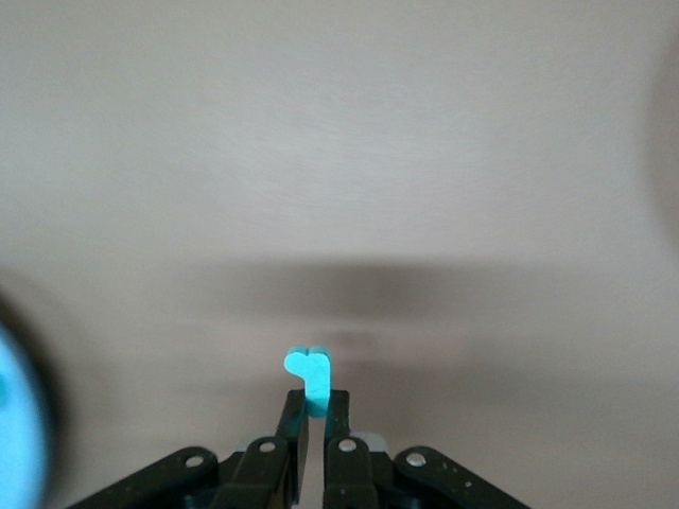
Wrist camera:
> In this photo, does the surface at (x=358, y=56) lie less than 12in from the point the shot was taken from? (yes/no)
yes
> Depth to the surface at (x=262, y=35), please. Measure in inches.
It's roughly 8.3in from the lens.
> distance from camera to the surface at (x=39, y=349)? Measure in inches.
I'd say 9.1in.
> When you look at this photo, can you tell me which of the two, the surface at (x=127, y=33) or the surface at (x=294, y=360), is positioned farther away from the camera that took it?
The more distant is the surface at (x=127, y=33).
